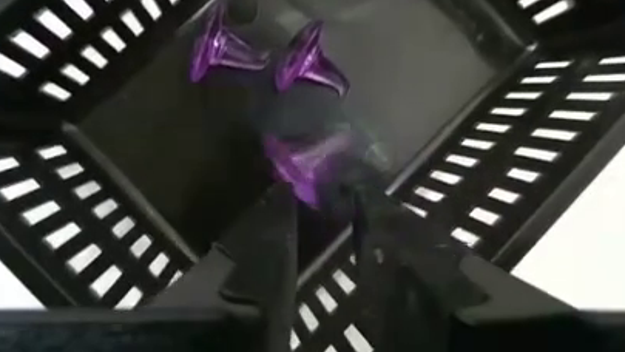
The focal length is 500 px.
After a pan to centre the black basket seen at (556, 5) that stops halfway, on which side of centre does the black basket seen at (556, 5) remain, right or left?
Right
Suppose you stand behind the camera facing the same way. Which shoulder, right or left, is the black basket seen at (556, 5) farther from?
Left
